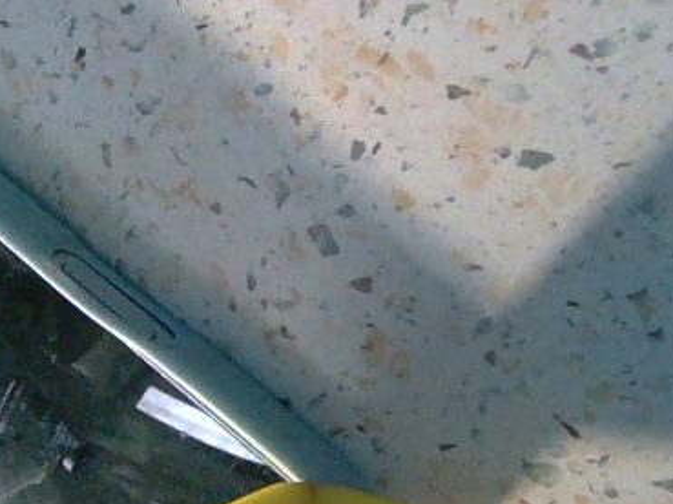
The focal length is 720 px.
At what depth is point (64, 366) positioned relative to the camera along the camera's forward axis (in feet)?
0.357

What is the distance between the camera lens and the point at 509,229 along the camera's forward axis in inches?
3.35

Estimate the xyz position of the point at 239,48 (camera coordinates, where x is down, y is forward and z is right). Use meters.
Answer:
(-0.026, 0.092, -0.013)

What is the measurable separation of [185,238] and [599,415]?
5.9 cm

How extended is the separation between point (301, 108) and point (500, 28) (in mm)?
26

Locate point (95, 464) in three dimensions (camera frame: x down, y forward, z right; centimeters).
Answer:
(3.4, 11.2, -3.8)

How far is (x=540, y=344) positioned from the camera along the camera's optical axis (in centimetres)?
8.7

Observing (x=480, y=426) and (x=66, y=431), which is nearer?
(x=480, y=426)

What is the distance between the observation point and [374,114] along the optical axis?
0.088m

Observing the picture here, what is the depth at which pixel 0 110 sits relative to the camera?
10.8 centimetres

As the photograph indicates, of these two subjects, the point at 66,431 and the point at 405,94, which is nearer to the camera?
the point at 405,94

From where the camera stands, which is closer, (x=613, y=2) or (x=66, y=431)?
(x=613, y=2)

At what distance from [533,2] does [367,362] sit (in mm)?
48

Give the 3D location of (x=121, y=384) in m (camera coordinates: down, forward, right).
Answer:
(0.020, 0.106, -0.033)

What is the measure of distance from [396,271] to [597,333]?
0.025 m

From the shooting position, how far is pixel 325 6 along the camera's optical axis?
0.285ft

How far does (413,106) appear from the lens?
0.086 metres

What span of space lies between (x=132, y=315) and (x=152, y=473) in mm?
26

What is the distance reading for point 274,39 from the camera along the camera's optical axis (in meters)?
0.090

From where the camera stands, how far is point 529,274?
85mm

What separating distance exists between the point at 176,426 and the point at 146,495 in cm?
1.5
